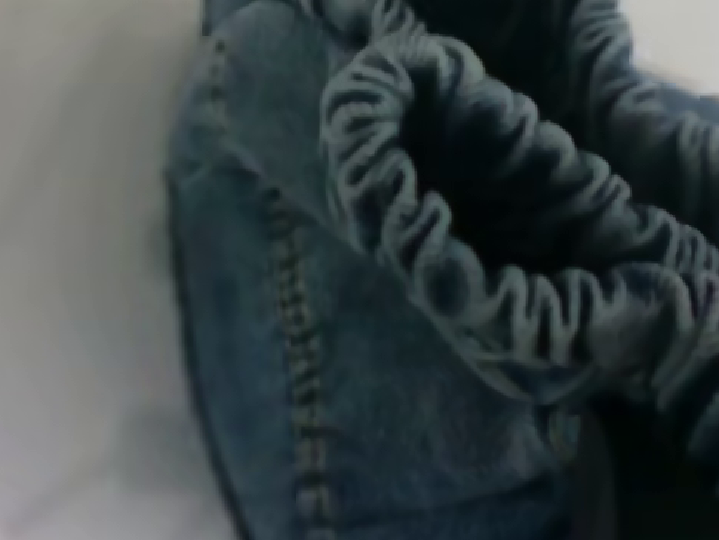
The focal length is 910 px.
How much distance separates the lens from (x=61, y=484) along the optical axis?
27.6 cm

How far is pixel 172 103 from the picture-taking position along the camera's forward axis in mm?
309

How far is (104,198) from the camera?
29.1 cm

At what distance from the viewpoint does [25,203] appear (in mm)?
275

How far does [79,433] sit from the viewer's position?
28.1 centimetres

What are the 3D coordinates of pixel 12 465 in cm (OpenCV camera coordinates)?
(-10.1, 5.7, 26.8)

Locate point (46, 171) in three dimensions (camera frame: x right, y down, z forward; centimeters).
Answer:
(-9.6, -3.0, 28.0)

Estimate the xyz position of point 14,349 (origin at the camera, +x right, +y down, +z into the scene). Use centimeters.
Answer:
(-10.2, 2.3, 27.0)

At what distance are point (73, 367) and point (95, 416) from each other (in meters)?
0.02

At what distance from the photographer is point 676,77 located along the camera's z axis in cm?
52.6

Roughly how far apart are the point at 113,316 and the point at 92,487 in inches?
2.08

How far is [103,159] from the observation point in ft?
0.96

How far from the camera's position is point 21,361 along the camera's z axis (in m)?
0.27

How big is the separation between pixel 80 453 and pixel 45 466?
1.1cm

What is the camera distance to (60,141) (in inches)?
11.16
